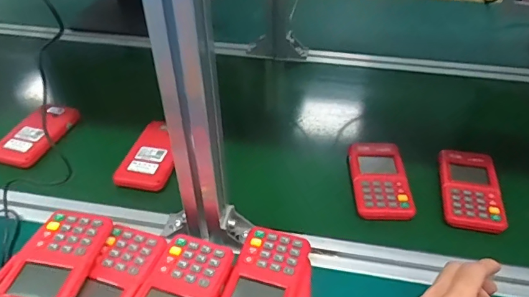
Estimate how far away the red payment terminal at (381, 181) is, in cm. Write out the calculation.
Edge pixels: (381, 143), (381, 220)
Real span ≈ 10.1 cm
Apparent span = 220 - 143 = 77 px
Focal length ≈ 450 px
Depth = focal length · real span / apparent span = 450 · 10.1 / 77 = 59.0 cm
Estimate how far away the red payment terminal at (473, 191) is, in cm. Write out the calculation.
Edge pixels: (473, 152), (473, 230)
Real span ≈ 10.2 cm
Apparent span = 230 - 152 = 78 px
Depth = focal length · real span / apparent span = 450 · 10.2 / 78 = 58.8 cm
